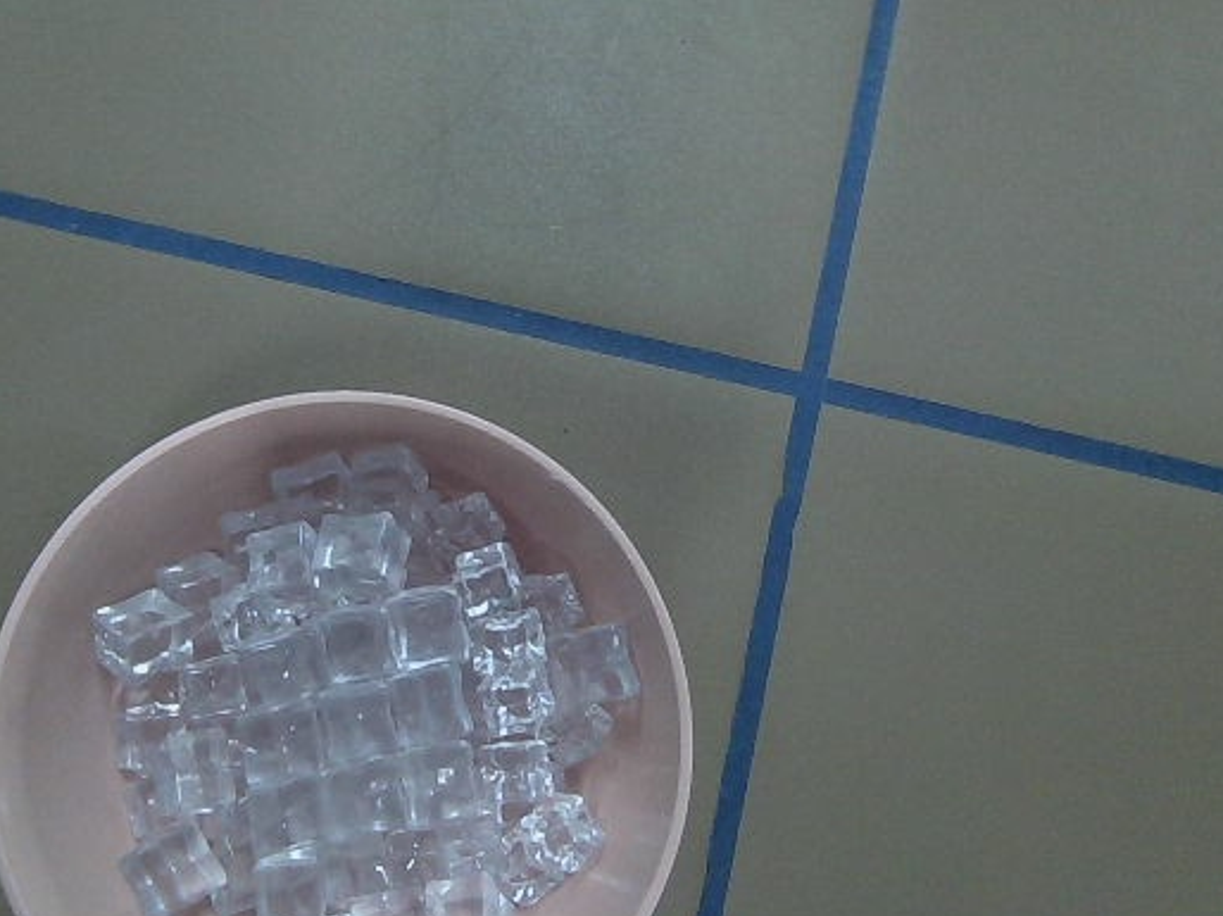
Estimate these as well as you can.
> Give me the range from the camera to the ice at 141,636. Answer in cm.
Approximately 35.9cm.
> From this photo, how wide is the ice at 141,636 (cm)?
3.1cm, roughly.
